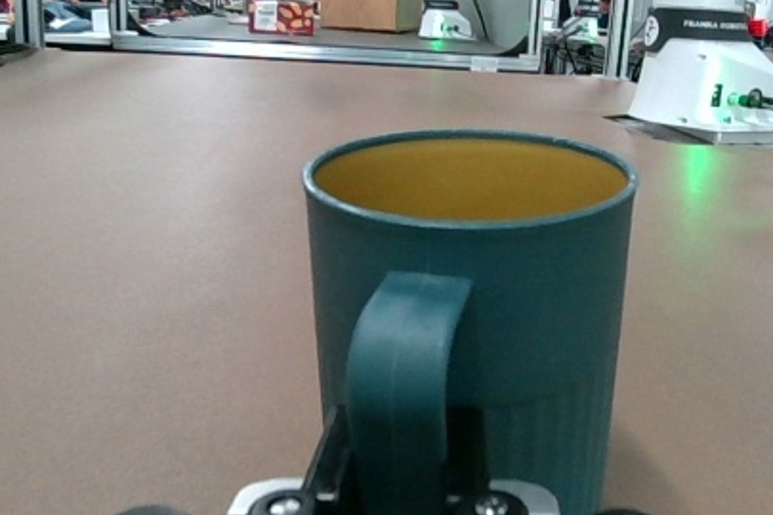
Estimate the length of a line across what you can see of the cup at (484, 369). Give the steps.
Physical span ≈ 6.5 cm
Edges: (322, 383), (615, 359)
Span in the image = √((615 - 322)² + (383 - 359)²) = 294 px
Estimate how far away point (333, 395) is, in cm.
16.4
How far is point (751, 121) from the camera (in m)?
0.849
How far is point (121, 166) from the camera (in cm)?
55.2
